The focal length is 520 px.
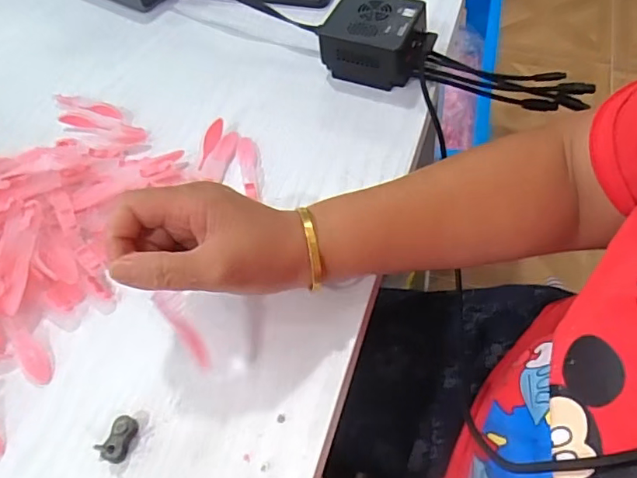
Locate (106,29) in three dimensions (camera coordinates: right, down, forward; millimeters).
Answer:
(-223, -225, 560)

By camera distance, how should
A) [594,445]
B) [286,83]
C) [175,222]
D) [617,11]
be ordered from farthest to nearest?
[617,11]
[286,83]
[175,222]
[594,445]

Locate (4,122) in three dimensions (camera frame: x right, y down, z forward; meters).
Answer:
(-0.288, -0.110, 0.506)

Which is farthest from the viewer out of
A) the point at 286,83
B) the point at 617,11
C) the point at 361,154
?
the point at 617,11

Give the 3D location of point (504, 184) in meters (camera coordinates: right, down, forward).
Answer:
(0.121, -0.036, 0.325)

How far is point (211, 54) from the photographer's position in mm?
508

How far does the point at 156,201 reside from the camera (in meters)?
0.30

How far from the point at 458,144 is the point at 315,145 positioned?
618 millimetres

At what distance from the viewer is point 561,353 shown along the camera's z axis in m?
0.28

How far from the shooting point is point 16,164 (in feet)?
1.45

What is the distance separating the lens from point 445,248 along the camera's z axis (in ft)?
1.10

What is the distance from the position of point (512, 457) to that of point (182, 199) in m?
0.26

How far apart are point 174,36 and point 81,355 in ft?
1.06

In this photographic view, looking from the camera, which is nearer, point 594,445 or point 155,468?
point 594,445

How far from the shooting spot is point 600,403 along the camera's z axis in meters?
0.25

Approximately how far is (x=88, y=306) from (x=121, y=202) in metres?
0.12

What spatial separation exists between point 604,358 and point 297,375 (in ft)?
0.59

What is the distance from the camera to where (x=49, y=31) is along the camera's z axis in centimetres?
57.0

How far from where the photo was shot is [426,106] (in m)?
0.43

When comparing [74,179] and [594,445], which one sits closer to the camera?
[594,445]

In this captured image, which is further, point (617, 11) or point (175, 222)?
point (617, 11)

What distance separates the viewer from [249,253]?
11.66 inches

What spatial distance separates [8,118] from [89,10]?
0.16 m
